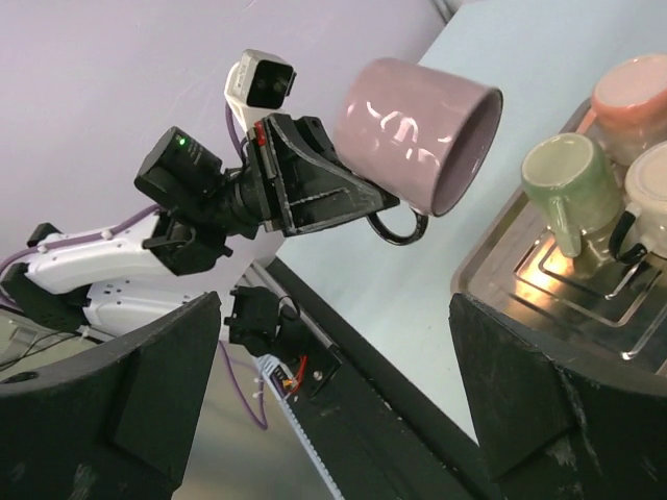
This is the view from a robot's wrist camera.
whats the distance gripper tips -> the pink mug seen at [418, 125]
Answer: around 0.138 m
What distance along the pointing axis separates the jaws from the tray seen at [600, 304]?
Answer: around 0.137 m
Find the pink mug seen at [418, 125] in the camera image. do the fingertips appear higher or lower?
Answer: lower
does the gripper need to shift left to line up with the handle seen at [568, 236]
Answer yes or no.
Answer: no
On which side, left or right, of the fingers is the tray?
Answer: right
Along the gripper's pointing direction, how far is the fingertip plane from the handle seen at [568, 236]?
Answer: around 0.197 m
